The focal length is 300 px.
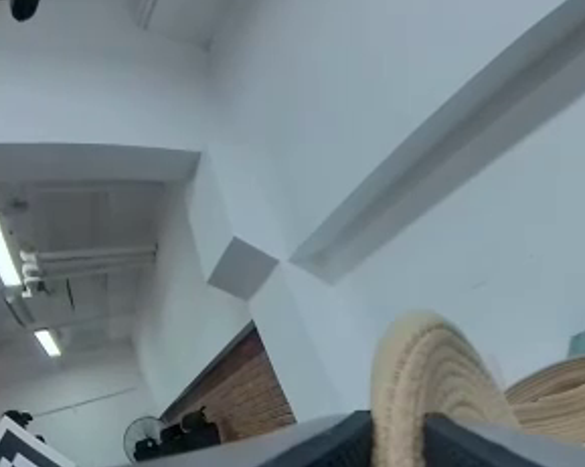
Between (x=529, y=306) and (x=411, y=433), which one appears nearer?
(x=411, y=433)

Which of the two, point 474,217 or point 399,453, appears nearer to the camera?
point 399,453

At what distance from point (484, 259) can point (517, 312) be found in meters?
0.179

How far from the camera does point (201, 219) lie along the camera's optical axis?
4.970ft

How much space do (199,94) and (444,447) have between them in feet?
6.400

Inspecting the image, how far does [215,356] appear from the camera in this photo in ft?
7.364

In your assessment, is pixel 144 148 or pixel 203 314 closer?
pixel 144 148

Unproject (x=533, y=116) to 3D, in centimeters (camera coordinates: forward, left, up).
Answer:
(60.8, -60.0, 33.3)

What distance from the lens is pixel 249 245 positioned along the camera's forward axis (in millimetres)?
1237

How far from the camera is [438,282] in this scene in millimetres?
865

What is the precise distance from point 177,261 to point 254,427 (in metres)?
1.532

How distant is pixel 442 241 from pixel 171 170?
4.242ft

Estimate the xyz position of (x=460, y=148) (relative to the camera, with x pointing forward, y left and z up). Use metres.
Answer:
(0.791, -0.477, 0.265)

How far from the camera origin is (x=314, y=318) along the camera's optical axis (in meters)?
1.160

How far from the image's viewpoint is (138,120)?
142.6 centimetres

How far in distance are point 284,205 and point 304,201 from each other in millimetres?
135

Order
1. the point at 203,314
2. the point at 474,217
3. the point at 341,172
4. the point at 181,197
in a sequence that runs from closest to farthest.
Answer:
the point at 474,217 < the point at 341,172 < the point at 203,314 < the point at 181,197

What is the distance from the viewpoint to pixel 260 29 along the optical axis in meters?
1.441

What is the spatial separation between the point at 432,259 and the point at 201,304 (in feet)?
6.243

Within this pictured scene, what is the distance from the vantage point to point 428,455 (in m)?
0.080

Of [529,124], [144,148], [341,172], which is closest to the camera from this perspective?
[529,124]

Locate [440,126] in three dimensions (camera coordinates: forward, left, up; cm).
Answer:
(76.4, -39.4, 31.2)

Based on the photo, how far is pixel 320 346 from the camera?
109.7cm
